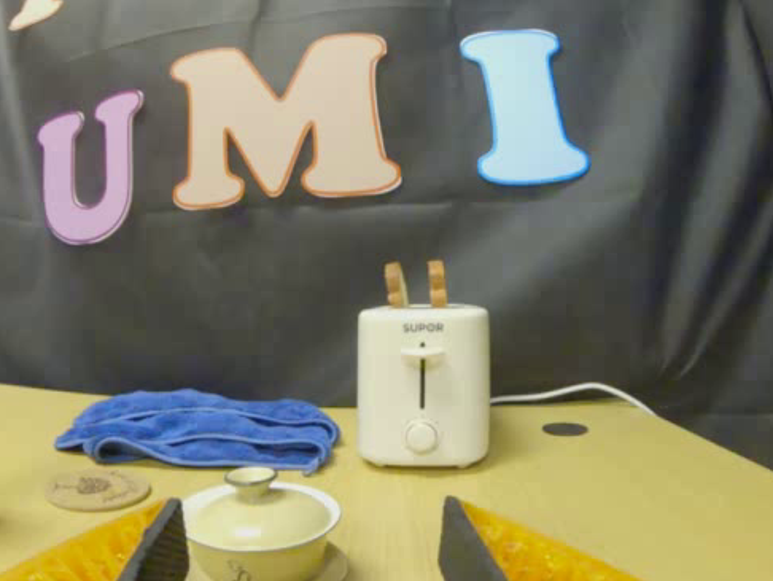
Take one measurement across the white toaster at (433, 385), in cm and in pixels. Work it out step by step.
True size ≈ 12.9 cm
Opposite edges: (359, 387), (489, 384)
Size in pixels = sqrt((489 - 359)^2 + (387 - 384)^2) = 130 px
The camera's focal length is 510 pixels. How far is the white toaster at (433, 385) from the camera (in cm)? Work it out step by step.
Distance from the camera = focal length * true size / size in pixels = 510 * 12.9 / 130 = 50.6 cm
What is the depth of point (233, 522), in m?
0.24
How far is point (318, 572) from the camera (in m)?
0.26
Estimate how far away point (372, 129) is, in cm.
80.8
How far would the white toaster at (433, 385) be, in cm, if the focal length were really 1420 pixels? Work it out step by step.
Distance from the camera = focal length * true size / size in pixels = 1420 * 12.9 / 130 = 140.9 cm
